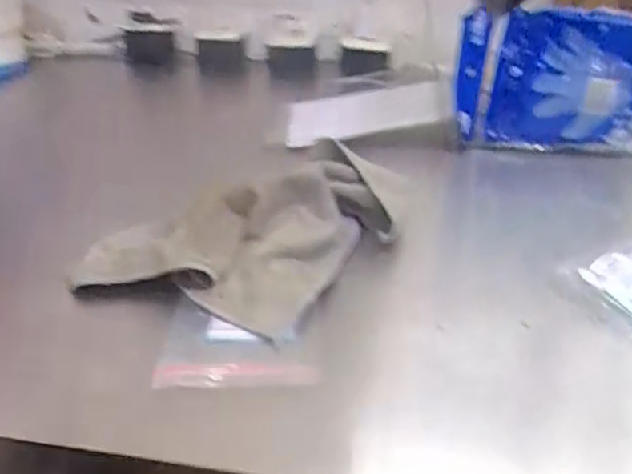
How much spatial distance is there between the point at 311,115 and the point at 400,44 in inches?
9.45

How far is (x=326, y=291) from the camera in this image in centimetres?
40.7

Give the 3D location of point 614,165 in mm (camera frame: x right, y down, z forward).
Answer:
(330, -79, 620)

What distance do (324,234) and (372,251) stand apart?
0.043 meters

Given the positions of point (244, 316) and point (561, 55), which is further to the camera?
point (561, 55)

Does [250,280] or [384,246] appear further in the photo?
[384,246]

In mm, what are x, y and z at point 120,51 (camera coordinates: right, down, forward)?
(-330, -314, 992)

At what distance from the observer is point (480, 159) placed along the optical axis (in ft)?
2.088

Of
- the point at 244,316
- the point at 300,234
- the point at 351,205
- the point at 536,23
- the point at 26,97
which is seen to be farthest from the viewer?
the point at 26,97

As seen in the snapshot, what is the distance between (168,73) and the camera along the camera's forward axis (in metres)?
1.016

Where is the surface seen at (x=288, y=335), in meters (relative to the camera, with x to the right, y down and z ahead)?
(-0.018, 0.066, 0.385)

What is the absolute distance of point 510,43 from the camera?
0.559 m

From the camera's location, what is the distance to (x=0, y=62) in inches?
32.61

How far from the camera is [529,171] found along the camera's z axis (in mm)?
631

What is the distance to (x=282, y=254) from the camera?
433 mm

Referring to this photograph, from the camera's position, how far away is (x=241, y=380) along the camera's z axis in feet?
1.157

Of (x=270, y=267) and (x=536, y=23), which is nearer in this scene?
(x=270, y=267)

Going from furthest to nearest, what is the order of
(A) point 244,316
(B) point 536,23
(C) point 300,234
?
(B) point 536,23 → (C) point 300,234 → (A) point 244,316

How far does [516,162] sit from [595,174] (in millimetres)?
89

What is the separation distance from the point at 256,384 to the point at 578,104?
0.453 m

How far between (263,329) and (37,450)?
145 millimetres

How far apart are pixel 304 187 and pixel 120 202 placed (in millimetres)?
466

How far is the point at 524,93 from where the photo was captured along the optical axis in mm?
595
